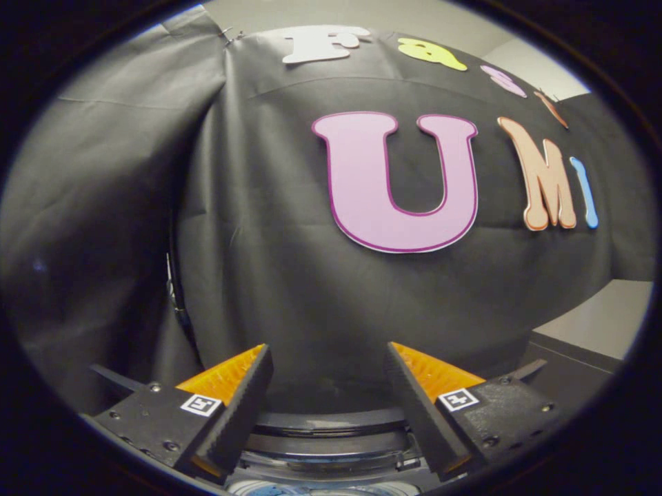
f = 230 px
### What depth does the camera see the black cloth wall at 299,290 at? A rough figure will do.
375 mm.

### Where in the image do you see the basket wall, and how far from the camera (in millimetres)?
I don't see any basket wall in this image.

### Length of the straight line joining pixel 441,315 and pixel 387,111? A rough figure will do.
440 mm.

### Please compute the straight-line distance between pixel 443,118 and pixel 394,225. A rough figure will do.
266 mm.

